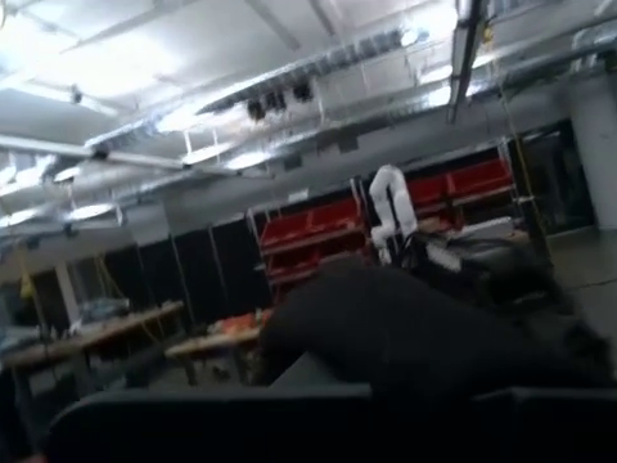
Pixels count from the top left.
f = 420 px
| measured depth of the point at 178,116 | 414.0 centimetres |
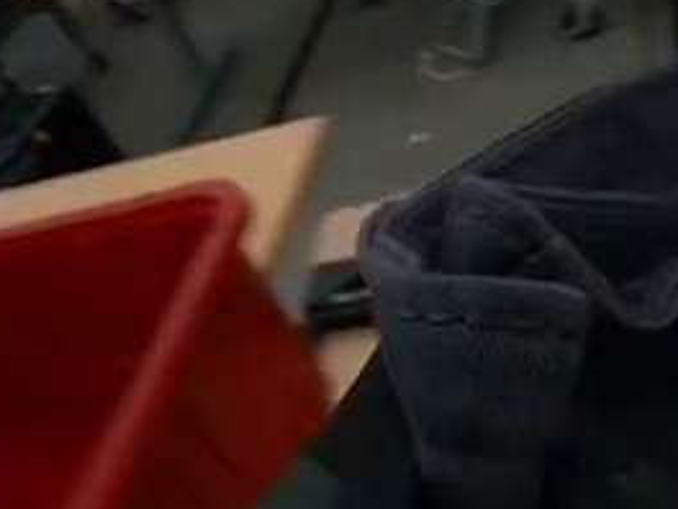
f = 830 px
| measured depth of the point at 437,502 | 8.0 centimetres |
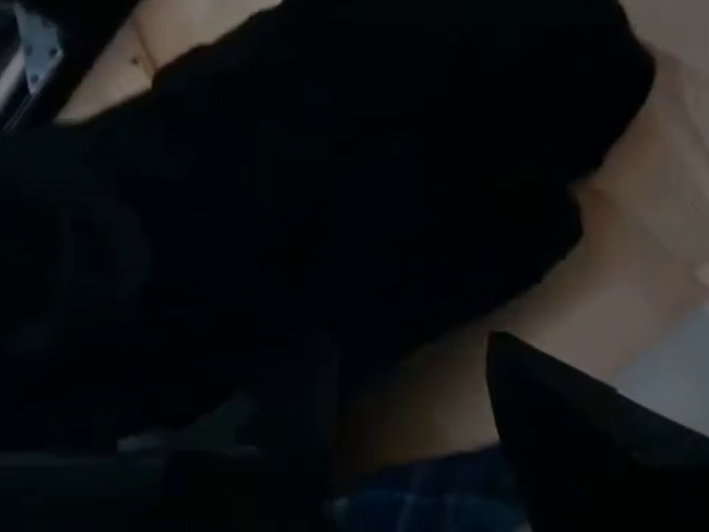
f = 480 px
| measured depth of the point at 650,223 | 14.4 centimetres |
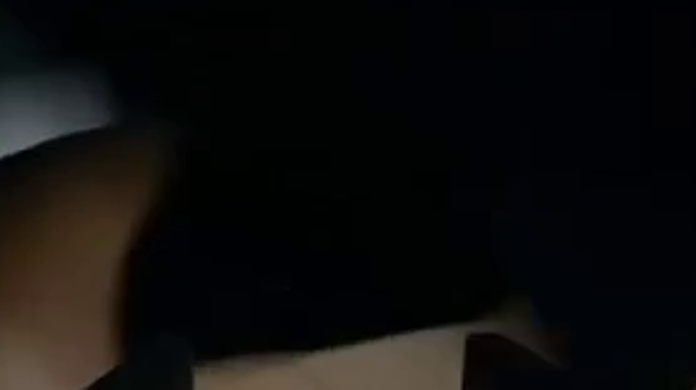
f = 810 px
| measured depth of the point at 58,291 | 20.9 centimetres |
